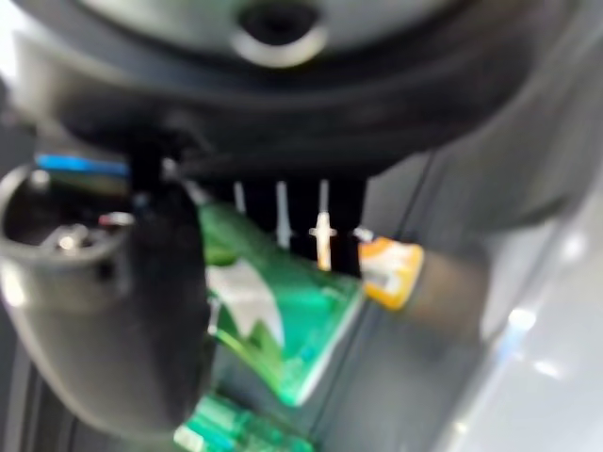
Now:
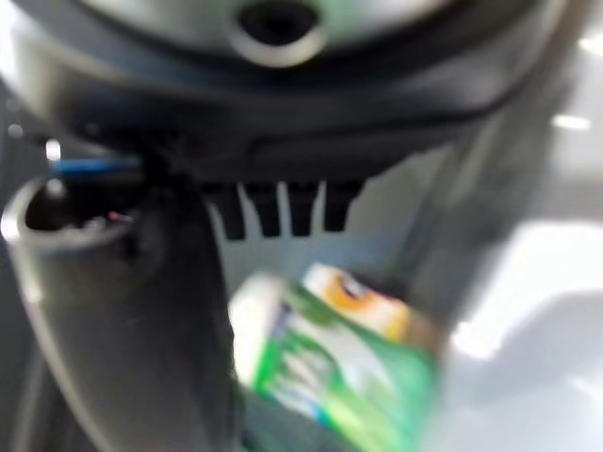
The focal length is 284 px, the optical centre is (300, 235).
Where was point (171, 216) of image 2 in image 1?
on the gripper
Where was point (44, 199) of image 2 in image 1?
on the gripper
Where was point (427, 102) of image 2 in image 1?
on the gripper
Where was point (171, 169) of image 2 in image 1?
on the gripper
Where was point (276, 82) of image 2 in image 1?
on the gripper
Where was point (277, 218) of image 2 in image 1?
on the gripper
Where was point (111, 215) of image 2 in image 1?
on the gripper
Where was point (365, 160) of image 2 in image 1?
on the gripper
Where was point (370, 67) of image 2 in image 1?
on the gripper
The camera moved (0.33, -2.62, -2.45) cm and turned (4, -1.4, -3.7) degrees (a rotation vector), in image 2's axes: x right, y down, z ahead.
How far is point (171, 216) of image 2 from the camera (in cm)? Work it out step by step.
In image 1: it moves with the camera, so can't triangulate
Depth ≈ 6.1 cm
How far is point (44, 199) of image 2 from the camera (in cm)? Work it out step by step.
In image 1: it moves with the camera, so can't triangulate
Depth ≈ 5.8 cm
